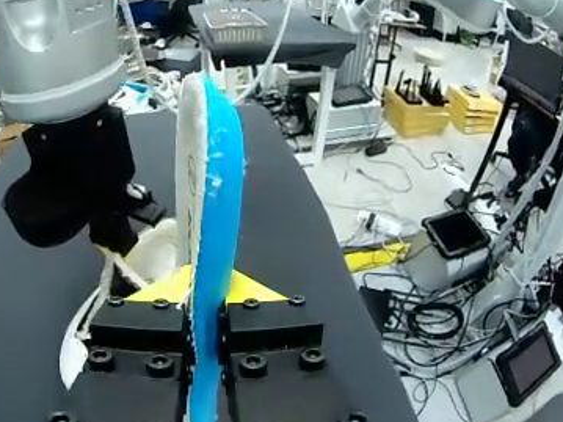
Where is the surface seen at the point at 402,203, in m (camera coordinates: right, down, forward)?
(0.679, -0.021, 1.779)

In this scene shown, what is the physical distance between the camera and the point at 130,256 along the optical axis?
1.025ft

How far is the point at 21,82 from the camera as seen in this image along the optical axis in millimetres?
137

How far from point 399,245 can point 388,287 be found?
0.33 metres

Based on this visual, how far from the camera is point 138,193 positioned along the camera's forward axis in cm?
26.5

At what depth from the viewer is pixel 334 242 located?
52.3 centimetres

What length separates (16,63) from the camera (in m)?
0.13

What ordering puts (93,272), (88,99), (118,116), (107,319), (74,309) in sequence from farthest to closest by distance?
(93,272) → (74,309) → (118,116) → (88,99) → (107,319)

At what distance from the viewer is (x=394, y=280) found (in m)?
1.27

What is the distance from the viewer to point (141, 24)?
11.077 feet

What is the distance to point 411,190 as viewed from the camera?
1862 mm

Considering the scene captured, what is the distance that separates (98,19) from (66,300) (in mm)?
388

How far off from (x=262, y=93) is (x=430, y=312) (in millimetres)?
1809

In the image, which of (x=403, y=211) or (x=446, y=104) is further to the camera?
(x=446, y=104)

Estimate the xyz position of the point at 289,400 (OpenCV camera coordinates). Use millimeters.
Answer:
(4, 43, 66)

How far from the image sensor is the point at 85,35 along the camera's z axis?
0.15 metres

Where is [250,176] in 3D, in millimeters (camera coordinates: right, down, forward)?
(-59, -65, 621)

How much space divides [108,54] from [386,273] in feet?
4.28

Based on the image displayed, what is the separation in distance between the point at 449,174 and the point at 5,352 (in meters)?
2.29

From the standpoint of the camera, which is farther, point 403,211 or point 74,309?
point 403,211

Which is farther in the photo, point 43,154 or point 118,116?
point 118,116

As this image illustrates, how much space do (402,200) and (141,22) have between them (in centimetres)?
366.8

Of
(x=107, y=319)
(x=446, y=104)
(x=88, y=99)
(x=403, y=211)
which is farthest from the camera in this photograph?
(x=446, y=104)
